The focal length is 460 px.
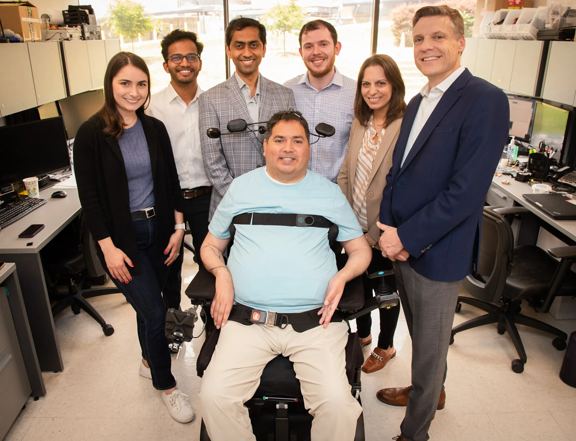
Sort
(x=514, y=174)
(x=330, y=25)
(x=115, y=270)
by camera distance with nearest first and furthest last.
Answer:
(x=115, y=270) → (x=330, y=25) → (x=514, y=174)

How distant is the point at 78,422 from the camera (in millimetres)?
2162

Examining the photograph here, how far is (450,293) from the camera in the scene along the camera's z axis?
169cm

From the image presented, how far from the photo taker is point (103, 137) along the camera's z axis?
6.11ft

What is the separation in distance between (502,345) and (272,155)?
1893 mm

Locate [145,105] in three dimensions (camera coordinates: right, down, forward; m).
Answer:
(-0.70, -0.56, 2.24)

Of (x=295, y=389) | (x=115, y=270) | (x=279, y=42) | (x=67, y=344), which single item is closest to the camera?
(x=295, y=389)

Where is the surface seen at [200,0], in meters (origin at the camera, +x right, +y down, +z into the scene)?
(-1.02, -2.56, 5.32)

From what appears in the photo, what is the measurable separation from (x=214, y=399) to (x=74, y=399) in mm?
1174

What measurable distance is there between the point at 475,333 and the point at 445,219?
5.27 ft

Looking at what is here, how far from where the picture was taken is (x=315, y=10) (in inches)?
213

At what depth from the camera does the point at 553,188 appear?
10.1 feet

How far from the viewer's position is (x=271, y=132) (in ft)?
6.15

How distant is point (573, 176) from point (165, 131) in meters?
2.78

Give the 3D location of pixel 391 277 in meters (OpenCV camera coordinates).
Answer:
(0.47, 0.26, 2.06)

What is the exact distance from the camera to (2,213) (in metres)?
2.63

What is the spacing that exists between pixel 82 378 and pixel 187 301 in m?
0.95

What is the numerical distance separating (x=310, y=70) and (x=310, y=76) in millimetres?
51

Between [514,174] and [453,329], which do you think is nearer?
[453,329]

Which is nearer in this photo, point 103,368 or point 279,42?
point 103,368

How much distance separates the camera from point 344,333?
5.66 ft

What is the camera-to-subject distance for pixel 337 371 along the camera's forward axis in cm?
158
